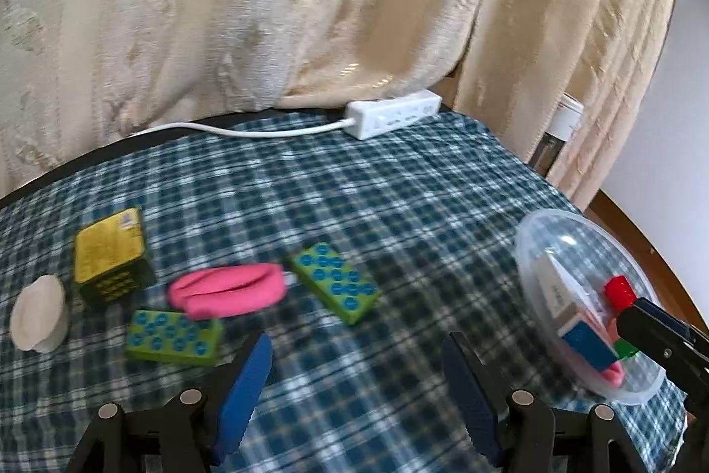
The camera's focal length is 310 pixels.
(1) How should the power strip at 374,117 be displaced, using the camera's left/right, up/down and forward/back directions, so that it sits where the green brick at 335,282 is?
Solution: 3.8 centimeters to the left, 19.3 centimeters down and 15.5 centimeters back
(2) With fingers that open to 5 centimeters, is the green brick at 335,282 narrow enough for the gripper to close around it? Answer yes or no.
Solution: yes
